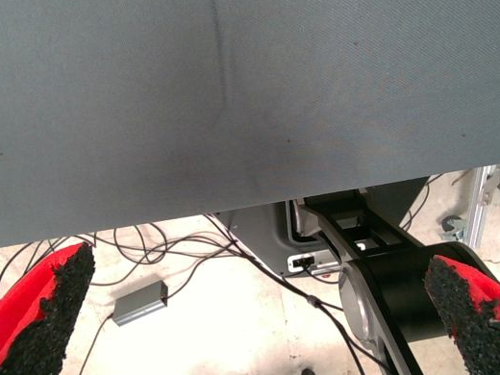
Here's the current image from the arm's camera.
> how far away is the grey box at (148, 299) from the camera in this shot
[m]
1.387 m
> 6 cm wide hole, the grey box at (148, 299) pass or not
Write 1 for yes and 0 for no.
0
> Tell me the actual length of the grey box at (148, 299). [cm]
22.3 cm
